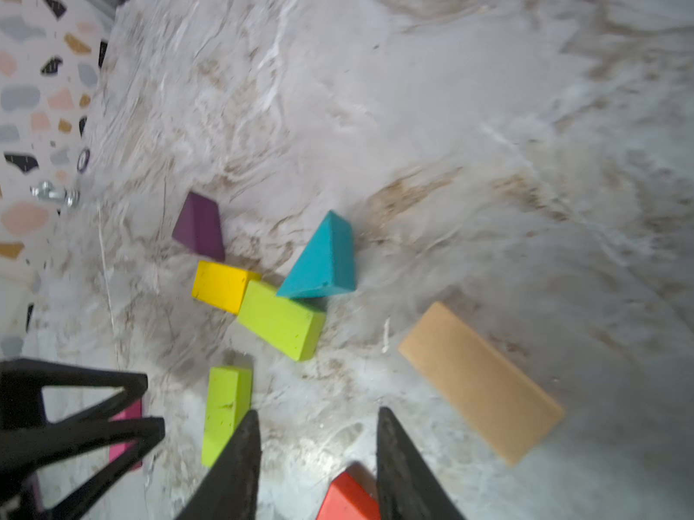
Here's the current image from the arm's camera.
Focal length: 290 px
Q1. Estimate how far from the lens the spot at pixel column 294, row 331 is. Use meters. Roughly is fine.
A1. Its depth is about 0.18 m.

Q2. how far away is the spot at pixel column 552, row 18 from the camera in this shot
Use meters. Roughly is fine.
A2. The depth is 0.16 m.

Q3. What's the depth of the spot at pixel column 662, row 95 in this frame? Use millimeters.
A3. It's 132 mm away.

